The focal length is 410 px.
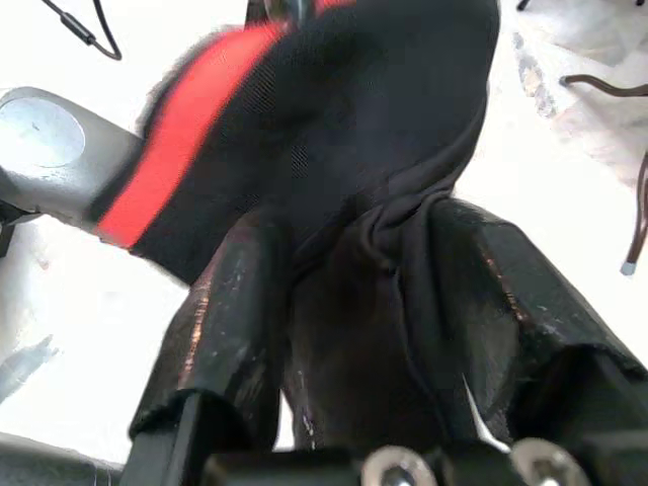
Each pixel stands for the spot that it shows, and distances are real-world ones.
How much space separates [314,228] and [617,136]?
1267mm

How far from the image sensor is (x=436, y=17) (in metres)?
0.10

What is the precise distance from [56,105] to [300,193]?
9.35 inches

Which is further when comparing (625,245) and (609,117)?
(609,117)

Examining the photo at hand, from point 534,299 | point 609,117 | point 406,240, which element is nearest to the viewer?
point 534,299

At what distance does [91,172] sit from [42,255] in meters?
0.87

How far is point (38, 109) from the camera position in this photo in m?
0.26

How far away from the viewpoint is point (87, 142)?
0.849 ft

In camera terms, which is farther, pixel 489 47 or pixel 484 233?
pixel 489 47

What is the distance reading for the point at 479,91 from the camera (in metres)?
0.11

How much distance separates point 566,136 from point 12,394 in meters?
1.42

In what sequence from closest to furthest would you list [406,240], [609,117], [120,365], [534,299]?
[534,299] < [406,240] < [120,365] < [609,117]

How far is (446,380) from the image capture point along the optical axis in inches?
3.17

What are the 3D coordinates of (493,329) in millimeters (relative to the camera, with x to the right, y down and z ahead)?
(26, 14, 64)

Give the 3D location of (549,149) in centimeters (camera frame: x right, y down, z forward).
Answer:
(57.2, -22.7, 105.9)

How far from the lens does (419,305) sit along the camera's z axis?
3.48 inches

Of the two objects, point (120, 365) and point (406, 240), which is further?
point (120, 365)

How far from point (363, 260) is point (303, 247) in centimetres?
1.7

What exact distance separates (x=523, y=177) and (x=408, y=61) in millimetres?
1036

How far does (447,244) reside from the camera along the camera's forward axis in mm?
84

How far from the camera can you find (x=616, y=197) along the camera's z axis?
994 millimetres

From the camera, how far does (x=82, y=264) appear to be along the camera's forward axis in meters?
0.93

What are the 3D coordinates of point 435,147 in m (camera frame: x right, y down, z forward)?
(0.028, -0.024, 0.108)
